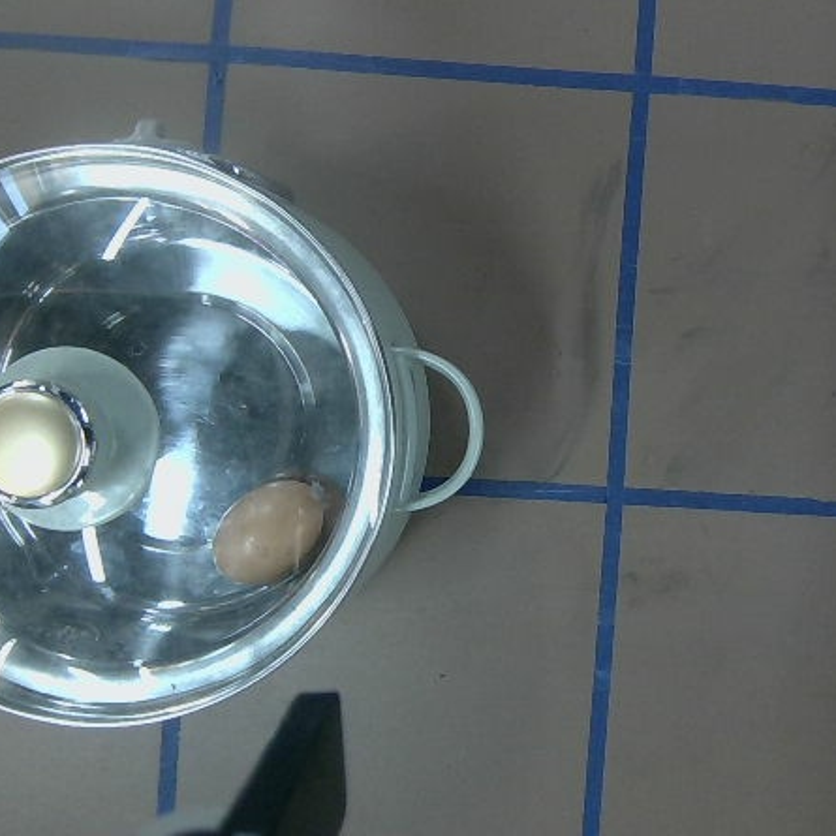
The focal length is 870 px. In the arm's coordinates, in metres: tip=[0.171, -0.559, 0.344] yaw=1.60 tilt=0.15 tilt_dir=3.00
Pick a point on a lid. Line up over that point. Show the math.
Lid: pixel (74, 487)
Going straight down, the gripper lands at: (544, 517)
Gap right in the picture ≈ -0.171 m
Gap up in the picture ≈ 0.033 m
Picture right, in the arm's axes = (cos(yaw), sin(yaw)) = (cos(1.60), sin(1.60)) = (-0.029, 1.000)
Picture up, in the arm's axes = (-sin(yaw), cos(yaw)) = (-1.000, -0.029)
Move = gap right × picture right + gap up × picture up = -0.171 × (-0.029, 1.000) + 0.033 × (-1.000, -0.029) = (-0.028, -0.172) m
Goal = tip + move = (0.171, -0.559) + (-0.028, -0.172) = (0.143, -0.731) m
Distance to move = √((-0.028)² + (-0.172)²) = 0.174 m
Lined up to begin with (within 0.02 m)? 0.174 ≥ 0.02, so no
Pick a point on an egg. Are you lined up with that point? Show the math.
Egg: pixel (271, 530)
Going straight down, the gripper lands at: (544, 517)
Gap right in the picture ≈ -0.130 m
Gap up in the picture ≈ 0.006 m
Picture right, in the arm's axes = (cos(yaw), sin(yaw)) = (cos(1.60), sin(1.60)) = (-0.029, 1.000)
Picture up, in the arm's axes = (-sin(yaw), cos(yaw)) = (-1.000, -0.029)
Move = gap right × picture right + gap up × picture up = -0.130 × (-0.029, 1.000) + 0.006 × (-1.000, -0.029) = (-0.002, -0.130) m
Goal = tip + move = (0.171, -0.559) + (-0.002, -0.130) = (0.169, -0.689) m
Distance to move = √((-0.002)² + (-0.130)²) = 0.130 m
Lined up (within 0.02 m)? 0.130 ≥ 0.02, so no
